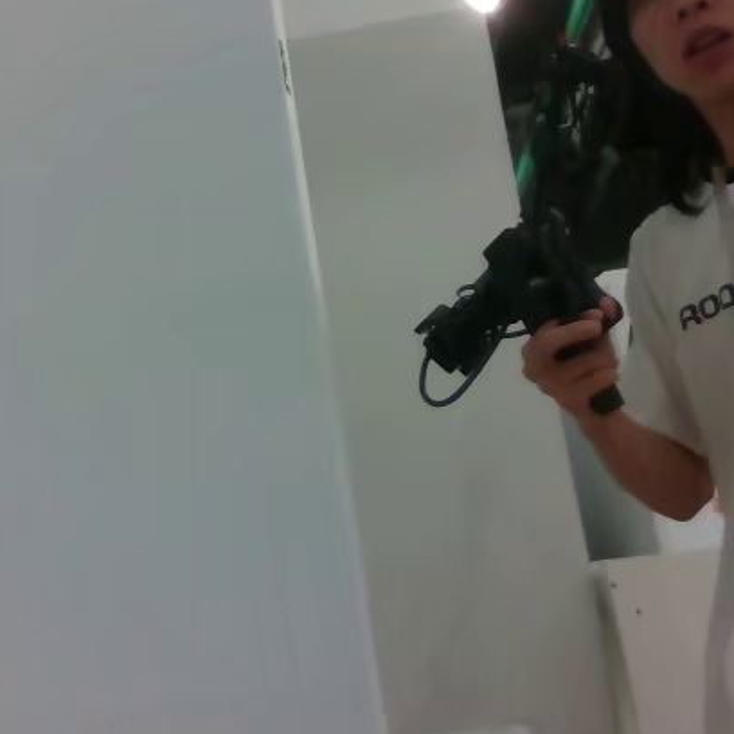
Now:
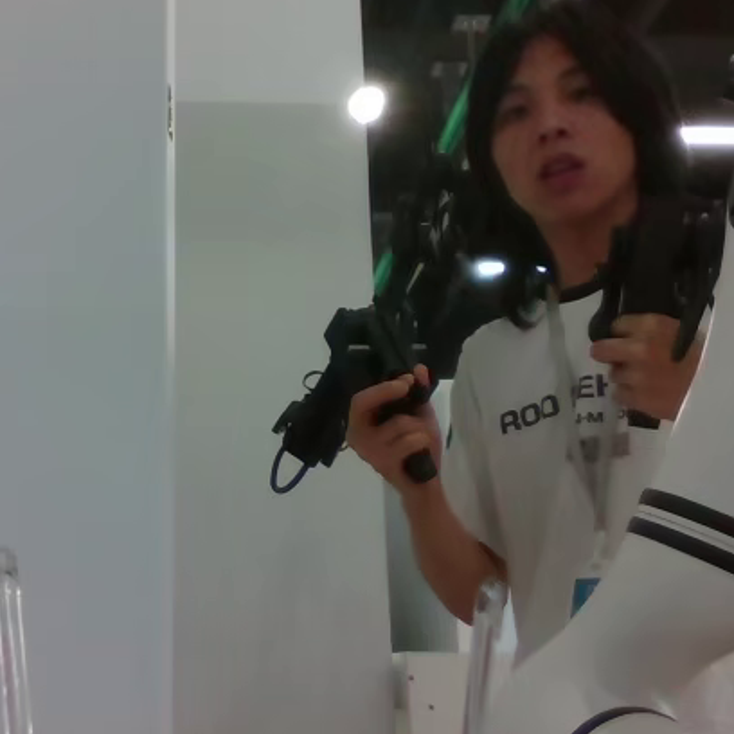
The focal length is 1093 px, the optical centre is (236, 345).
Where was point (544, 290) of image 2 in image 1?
[709, 172]
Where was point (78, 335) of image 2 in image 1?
[228, 304]
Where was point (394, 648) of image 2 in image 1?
[592, 557]
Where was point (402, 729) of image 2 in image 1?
[610, 636]
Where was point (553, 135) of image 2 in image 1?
[693, 8]
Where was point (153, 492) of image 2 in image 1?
[325, 448]
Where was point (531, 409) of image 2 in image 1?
[710, 300]
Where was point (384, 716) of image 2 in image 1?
[589, 626]
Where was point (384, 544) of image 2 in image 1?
[565, 454]
